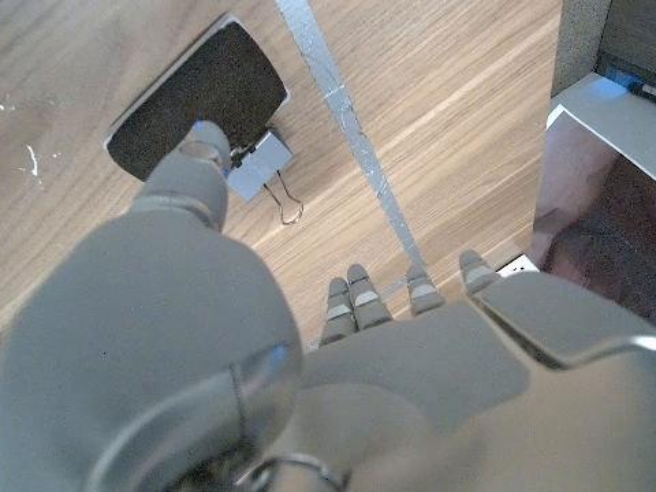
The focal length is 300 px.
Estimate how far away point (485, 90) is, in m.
0.309
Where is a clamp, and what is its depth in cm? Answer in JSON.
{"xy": [260, 161], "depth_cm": 22.6}
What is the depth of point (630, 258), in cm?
60.5
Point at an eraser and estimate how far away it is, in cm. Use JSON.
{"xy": [197, 100], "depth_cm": 18.4}
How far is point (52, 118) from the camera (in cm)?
18.6
